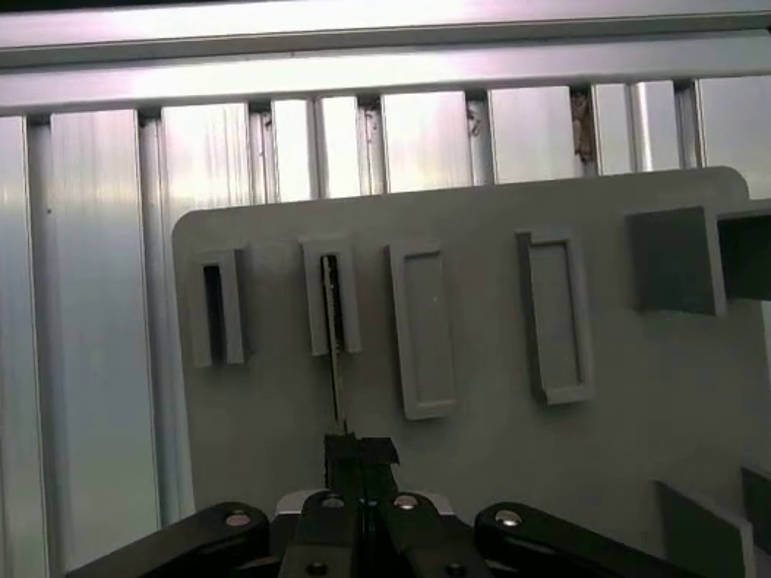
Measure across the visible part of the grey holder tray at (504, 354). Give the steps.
True size ≈ 20.6 cm
Edge pixels: (188, 413), (766, 366)
Size in pixels = √((766 - 188)² + (413 - 366)²) = 580 px
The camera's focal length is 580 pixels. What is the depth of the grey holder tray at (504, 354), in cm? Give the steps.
Distance from the camera = focal length × true size / size in pixels = 580 × 20.6 / 580 = 20.6 cm
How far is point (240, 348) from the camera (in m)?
0.18
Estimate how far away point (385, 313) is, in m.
0.20
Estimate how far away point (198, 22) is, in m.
0.21
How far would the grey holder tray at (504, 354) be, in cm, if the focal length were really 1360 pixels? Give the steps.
Distance from the camera = focal length × true size / size in pixels = 1360 × 20.6 / 580 = 48.3 cm
